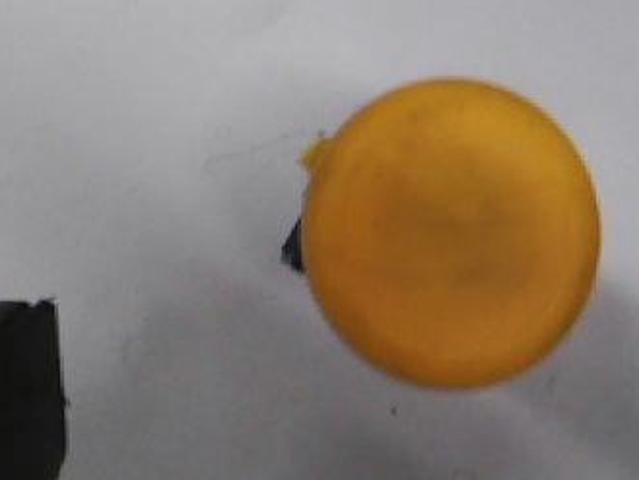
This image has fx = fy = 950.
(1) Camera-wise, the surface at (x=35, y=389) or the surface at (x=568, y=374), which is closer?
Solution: The surface at (x=35, y=389).
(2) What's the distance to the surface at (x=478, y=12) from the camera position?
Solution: Around 19.7cm.
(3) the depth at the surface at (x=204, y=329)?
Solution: Around 19.3cm.
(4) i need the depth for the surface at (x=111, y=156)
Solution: Around 19.3cm.
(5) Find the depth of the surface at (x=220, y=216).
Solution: Around 19.4cm.
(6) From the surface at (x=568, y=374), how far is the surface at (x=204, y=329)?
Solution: Around 7.4cm.
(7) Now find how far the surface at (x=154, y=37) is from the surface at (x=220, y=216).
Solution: Around 3.9cm.
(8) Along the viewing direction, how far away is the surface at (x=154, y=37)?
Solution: Around 19.4cm.
